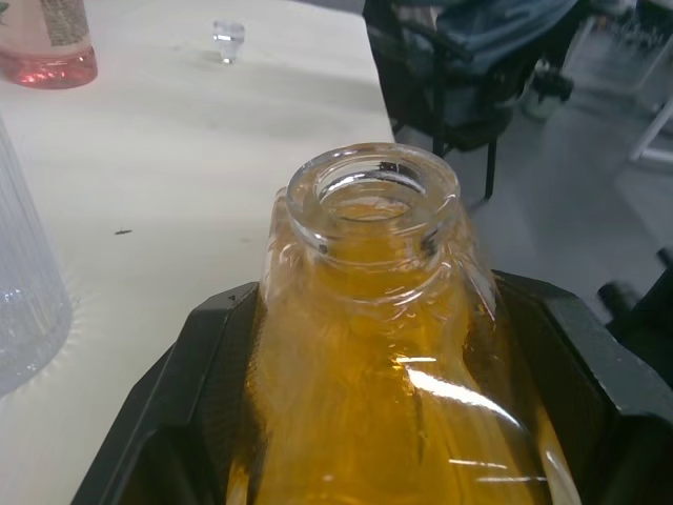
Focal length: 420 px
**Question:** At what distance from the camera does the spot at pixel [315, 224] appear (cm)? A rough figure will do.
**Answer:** 8

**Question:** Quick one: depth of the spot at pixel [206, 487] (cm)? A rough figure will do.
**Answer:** 6

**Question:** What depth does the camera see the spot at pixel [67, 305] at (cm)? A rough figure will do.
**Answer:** 17

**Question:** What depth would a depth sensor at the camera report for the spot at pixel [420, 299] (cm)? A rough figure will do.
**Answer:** 8

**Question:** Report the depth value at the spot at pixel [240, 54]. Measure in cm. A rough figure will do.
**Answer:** 41

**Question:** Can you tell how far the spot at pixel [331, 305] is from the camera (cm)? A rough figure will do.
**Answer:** 8

